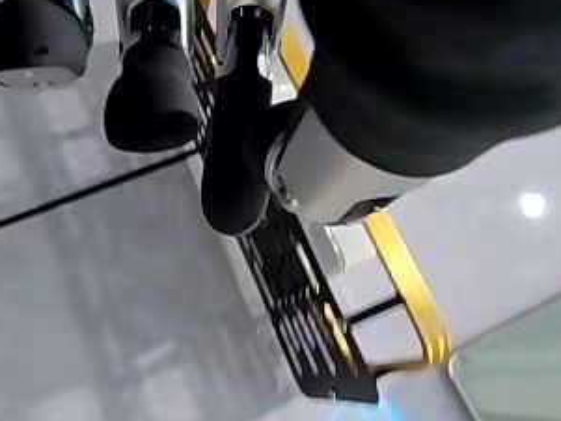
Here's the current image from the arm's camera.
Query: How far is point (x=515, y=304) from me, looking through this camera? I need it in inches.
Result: 19.0 inches
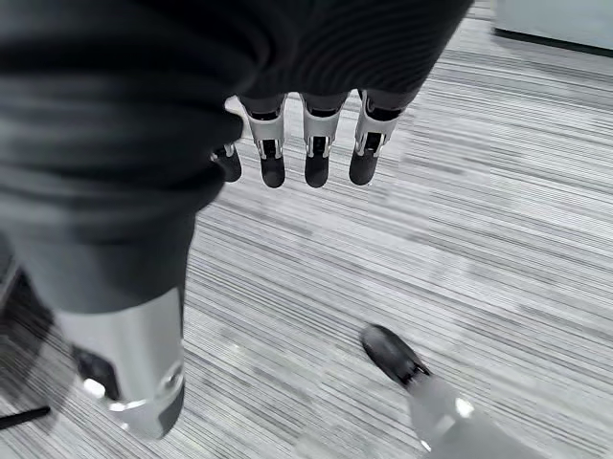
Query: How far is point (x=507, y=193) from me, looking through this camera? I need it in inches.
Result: 24.4 inches
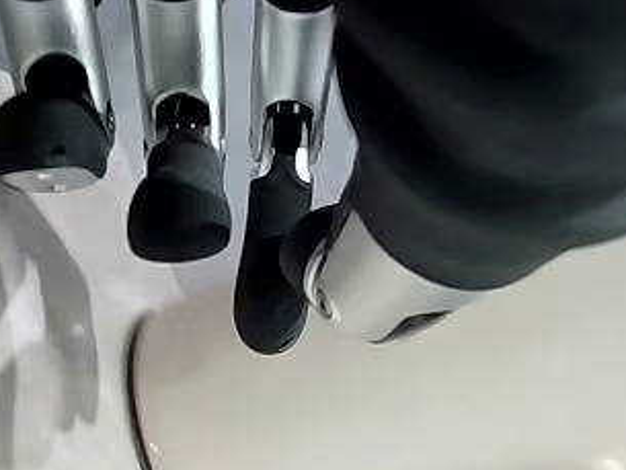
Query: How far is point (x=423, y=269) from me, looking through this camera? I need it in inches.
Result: 3.4 inches
